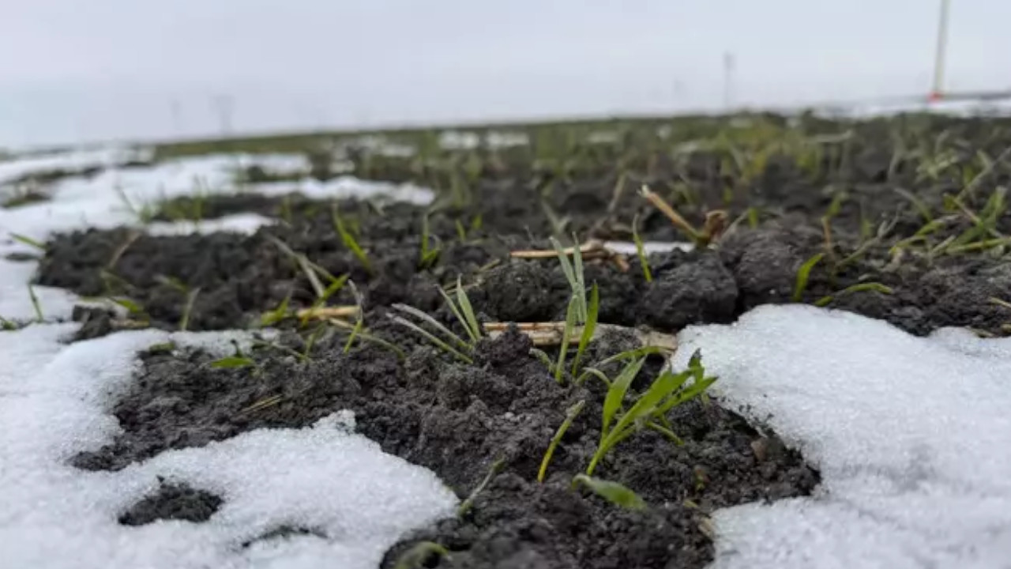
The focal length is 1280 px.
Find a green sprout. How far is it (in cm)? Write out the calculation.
Location: (647, 404)
Opposite edges: (587, 468), (701, 366)
Apparent span = √((701 − 587)² + (468 − 366)²) = 153 px
Actual span ≈ 8.0 cm
Distance = focal length × actual span / apparent span = 1280 × 8.0 / 153 = 66.9 cm
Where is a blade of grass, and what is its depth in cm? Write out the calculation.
Location: (588, 327)
Opposite edges: (573, 377), (595, 283)
Apparent span = √((595 − 573)² + (377 − 283)²) = 97 px
Actual span ≈ 5.6 cm
Distance = focal length × actual span / apparent span = 1280 × 5.6 / 97 = 73.9 cm
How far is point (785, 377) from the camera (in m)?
0.739
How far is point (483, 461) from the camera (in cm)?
67.7
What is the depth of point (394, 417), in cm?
72.9
